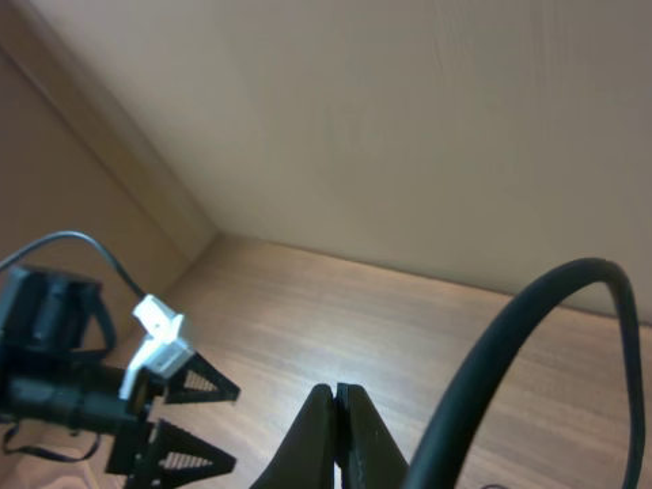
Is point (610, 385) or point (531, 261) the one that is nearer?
point (610, 385)

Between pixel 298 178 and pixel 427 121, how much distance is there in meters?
0.304

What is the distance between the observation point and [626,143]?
0.403 metres

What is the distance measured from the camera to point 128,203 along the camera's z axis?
3.221ft

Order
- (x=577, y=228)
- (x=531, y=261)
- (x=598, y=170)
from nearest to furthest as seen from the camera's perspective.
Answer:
1. (x=598, y=170)
2. (x=577, y=228)
3. (x=531, y=261)

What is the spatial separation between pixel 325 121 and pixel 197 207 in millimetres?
594

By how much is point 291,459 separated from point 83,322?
37.4 cm

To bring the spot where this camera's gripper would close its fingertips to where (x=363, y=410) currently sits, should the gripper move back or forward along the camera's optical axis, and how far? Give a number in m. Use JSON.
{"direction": "back", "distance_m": 0.017}

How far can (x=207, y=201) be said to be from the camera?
106.6cm

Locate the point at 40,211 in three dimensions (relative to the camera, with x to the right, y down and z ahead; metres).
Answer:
(-0.549, -0.064, 0.859)

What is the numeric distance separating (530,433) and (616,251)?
24.4cm

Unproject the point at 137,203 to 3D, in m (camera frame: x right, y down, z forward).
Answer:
(-0.420, -0.093, 0.997)

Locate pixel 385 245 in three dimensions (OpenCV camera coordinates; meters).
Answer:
(0.105, 0.001, 0.775)

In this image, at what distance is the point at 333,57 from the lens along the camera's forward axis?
519mm

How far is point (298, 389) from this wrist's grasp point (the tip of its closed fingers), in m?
0.664

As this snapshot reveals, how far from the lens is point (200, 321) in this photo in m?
0.950

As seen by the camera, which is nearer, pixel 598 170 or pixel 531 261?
pixel 598 170

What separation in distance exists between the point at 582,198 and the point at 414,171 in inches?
8.15

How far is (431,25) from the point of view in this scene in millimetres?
421

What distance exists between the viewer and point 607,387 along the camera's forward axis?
0.529 m

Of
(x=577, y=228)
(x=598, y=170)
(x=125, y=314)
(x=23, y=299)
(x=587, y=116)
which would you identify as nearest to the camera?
(x=23, y=299)

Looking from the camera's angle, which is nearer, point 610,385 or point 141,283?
point 610,385

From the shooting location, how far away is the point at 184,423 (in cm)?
78.1

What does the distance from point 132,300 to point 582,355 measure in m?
0.899

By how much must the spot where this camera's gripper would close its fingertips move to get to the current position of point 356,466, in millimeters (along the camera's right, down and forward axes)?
(1, -4, -34)

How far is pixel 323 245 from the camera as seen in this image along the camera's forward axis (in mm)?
899

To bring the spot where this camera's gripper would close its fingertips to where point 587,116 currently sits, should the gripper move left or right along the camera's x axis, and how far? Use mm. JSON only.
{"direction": "right", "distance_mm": 244}
